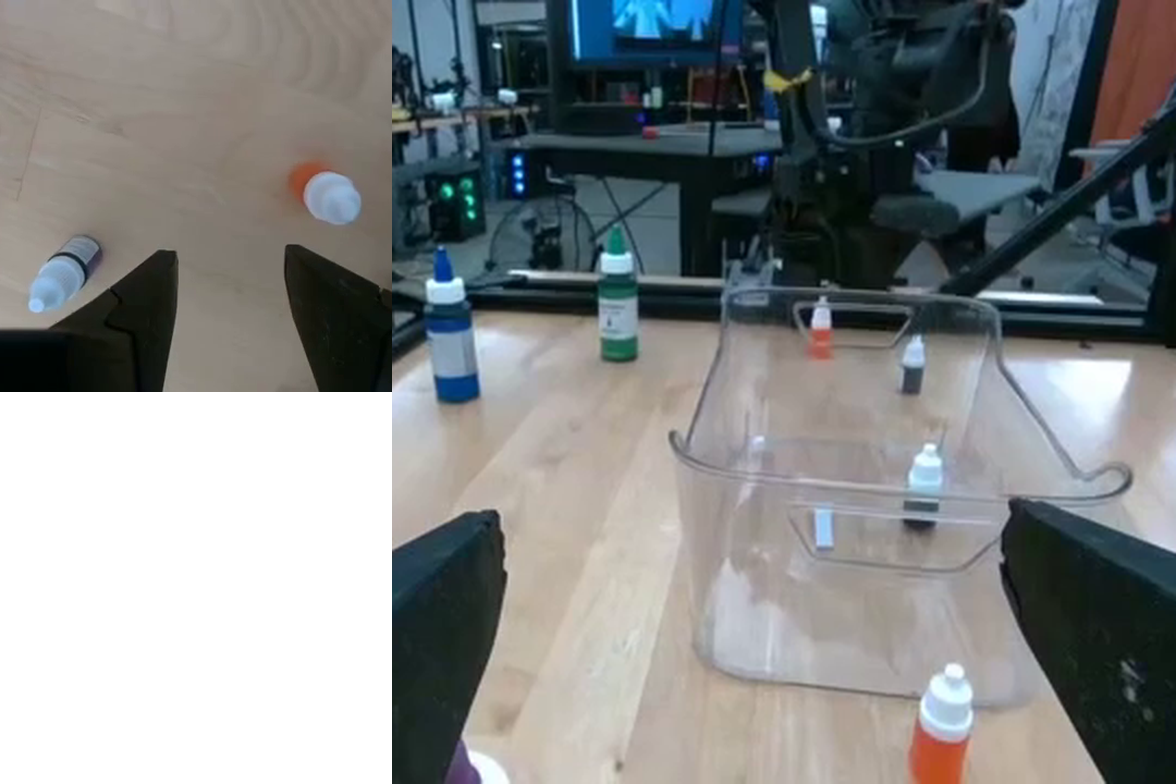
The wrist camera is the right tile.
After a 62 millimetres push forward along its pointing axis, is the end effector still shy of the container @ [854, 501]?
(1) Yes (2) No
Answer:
(1)
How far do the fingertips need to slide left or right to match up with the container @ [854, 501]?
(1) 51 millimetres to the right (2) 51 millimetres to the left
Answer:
(1)
